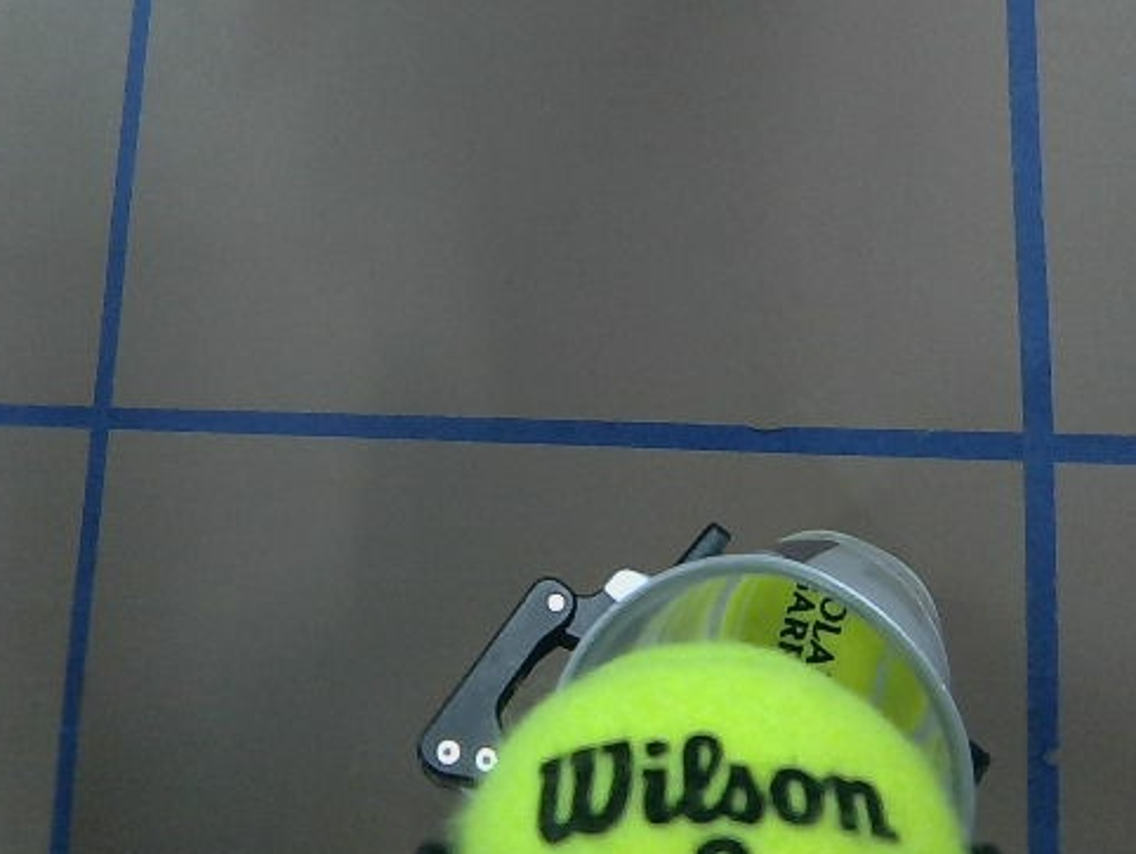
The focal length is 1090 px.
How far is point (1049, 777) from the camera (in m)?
0.367
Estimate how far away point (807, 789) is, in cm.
10.9
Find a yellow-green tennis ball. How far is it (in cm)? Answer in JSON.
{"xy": [710, 753], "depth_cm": 11.0}
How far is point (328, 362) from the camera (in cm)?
47.0
